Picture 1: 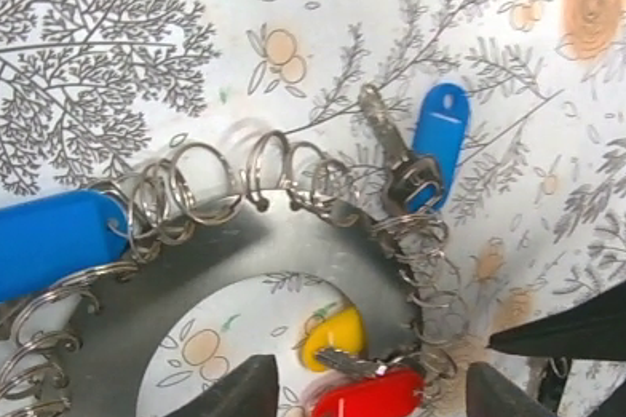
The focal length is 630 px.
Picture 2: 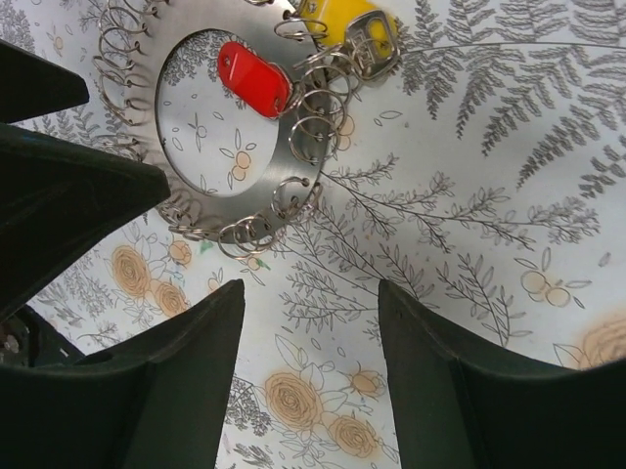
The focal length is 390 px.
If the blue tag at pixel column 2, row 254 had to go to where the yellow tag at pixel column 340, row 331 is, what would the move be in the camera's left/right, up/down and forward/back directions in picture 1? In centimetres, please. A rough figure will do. right by 8 centimeters, down by 2 centimeters, forward by 8 centimeters
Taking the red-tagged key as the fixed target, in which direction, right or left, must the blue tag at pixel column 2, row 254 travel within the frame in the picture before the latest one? right
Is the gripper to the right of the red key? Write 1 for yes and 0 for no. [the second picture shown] 1
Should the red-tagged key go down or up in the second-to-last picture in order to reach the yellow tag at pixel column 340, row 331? up
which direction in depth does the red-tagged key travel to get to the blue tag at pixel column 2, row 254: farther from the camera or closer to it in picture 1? closer
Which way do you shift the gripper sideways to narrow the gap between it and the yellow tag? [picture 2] right
